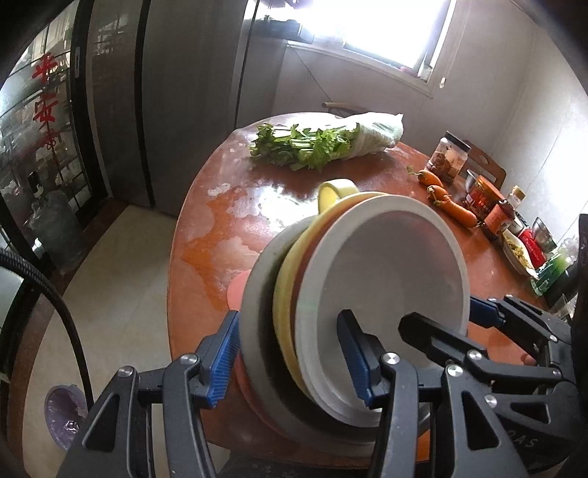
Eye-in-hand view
Now determine: the surface at (270, 373) or the surface at (317, 64), which is farther from the camera? Answer: The surface at (317, 64)
Using depth, how far is the surface at (472, 305) from the surface at (470, 250)? Answer: Approx. 29.3 cm
Distance of the surface at (472, 305) from the lens? Answer: Approx. 11.8 cm
Is the surface at (363, 153) nearer the camera than the surface at (470, 250), or is it the reverse? Answer: The surface at (470, 250)
How do the surface at (185, 84) and the surface at (343, 144) compare, which is closer to the camera? Answer: The surface at (343, 144)
How much is the distance from the surface at (343, 144) to the surface at (317, 64)? Answer: Approx. 112.6 cm
